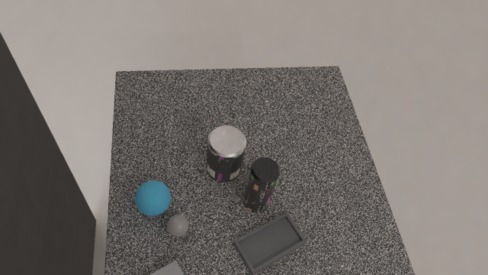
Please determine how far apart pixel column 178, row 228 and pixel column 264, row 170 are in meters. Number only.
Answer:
0.19
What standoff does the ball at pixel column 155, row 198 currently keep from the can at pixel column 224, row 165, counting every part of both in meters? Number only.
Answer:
0.09
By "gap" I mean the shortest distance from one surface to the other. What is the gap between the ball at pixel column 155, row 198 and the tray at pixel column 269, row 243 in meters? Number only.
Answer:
0.14
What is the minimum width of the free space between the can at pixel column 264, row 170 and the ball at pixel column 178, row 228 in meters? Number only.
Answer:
0.12
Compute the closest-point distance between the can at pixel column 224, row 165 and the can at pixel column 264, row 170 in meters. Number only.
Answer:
0.04
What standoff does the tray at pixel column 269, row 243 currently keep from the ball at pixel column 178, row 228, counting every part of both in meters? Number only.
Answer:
0.09
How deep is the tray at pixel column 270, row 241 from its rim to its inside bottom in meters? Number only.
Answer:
0.01
